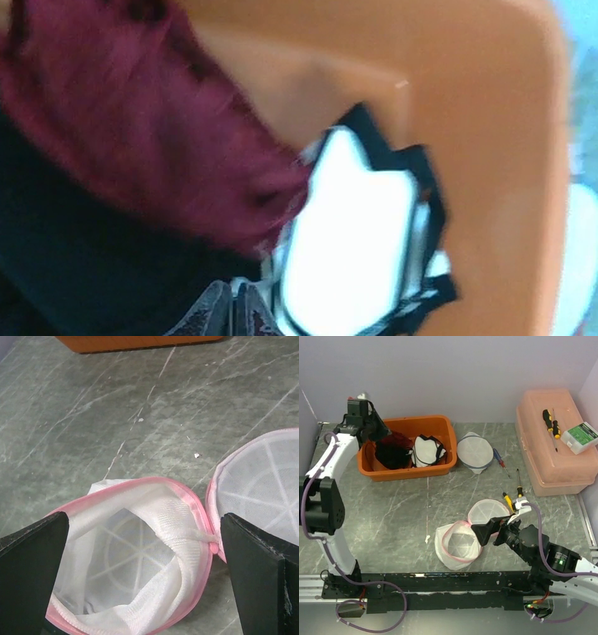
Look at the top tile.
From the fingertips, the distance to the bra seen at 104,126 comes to 10.9 centimetres.
